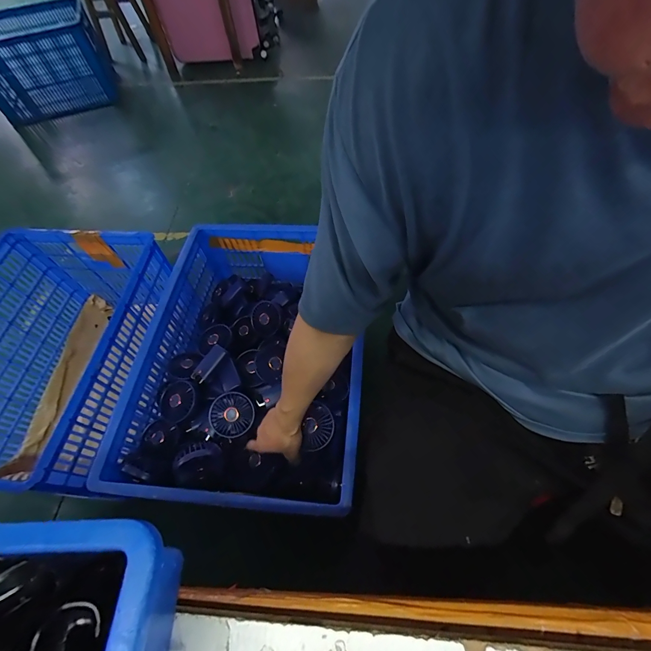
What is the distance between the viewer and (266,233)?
937mm

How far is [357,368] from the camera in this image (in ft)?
2.104

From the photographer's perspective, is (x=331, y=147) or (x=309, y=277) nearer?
(x=331, y=147)

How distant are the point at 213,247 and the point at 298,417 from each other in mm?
669

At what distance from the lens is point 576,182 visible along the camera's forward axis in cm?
20.3

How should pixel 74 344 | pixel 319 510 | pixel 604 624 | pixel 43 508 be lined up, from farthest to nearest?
pixel 74 344, pixel 43 508, pixel 319 510, pixel 604 624

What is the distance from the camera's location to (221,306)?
927 millimetres

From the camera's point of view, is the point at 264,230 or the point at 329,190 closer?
the point at 329,190

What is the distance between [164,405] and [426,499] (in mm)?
574

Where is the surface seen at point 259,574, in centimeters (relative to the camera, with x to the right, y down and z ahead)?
(-9.9, 37.4, 50.4)

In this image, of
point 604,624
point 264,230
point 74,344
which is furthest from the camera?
point 74,344

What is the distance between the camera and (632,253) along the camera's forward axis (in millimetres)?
232

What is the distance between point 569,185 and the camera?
20.5 cm

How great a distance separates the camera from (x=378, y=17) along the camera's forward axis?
0.187m

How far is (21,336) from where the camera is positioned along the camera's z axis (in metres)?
1.069

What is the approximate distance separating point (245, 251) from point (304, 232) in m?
0.212

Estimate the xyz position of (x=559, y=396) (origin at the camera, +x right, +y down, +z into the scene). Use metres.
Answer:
(0.246, 0.075, 0.353)

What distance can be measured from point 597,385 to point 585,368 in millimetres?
31

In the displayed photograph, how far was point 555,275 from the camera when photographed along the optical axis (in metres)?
0.261

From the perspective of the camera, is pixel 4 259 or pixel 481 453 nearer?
pixel 481 453

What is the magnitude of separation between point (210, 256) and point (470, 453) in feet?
2.873

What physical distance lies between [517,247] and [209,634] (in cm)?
33.0

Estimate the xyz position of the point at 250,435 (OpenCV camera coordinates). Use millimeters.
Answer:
(-151, 224, 682)
